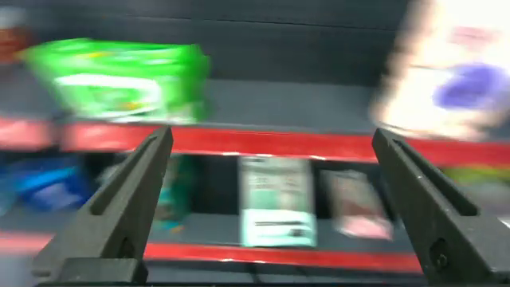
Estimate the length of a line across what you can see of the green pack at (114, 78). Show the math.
Actual size ≈ 10.1 cm
Edges: (112, 120), (117, 42)
Apparent size = √((117 - 112)² + (120 - 42)²) = 78 px
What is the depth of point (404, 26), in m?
0.536
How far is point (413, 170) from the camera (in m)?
0.102
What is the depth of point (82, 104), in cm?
33.9
